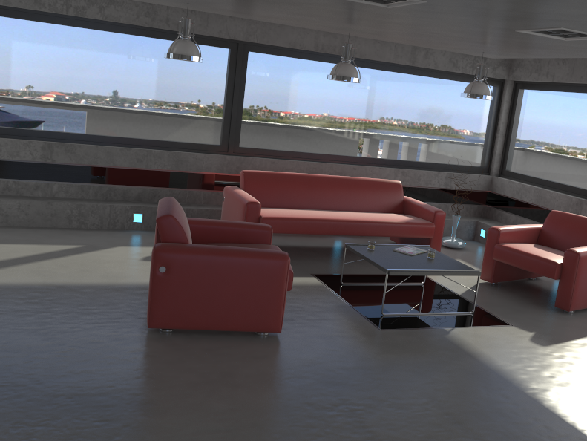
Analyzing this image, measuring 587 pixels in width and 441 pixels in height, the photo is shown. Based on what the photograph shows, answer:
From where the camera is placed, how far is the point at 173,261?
16.1ft

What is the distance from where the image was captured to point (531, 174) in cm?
963

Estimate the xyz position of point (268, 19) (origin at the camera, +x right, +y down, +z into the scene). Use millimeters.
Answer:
(-277, -2208, 7195)

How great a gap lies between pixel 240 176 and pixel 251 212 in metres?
0.99

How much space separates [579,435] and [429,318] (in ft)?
6.76

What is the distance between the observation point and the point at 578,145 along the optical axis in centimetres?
877

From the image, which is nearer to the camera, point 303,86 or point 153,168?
point 153,168

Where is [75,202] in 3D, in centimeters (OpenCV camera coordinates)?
(-259, -22, 794)

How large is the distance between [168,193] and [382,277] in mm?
3040

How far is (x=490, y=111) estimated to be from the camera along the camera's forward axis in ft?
33.1

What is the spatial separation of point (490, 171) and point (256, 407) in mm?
7292

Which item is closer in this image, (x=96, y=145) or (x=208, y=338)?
(x=208, y=338)

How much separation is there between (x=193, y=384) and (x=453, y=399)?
173 centimetres

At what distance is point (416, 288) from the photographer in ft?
22.9

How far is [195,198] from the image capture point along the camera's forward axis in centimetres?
867

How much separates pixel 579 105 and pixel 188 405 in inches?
280

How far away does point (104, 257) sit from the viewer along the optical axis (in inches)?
270

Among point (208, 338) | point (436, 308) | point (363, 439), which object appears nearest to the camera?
point (363, 439)

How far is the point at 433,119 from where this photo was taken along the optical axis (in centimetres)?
979

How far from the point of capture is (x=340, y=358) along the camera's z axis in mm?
4904

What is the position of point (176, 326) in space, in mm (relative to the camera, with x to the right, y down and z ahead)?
(-879, 793, 5014)

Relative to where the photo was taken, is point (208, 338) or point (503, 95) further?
point (503, 95)

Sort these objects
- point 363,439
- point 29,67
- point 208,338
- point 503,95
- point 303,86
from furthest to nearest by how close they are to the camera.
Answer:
1. point 503,95
2. point 303,86
3. point 29,67
4. point 208,338
5. point 363,439
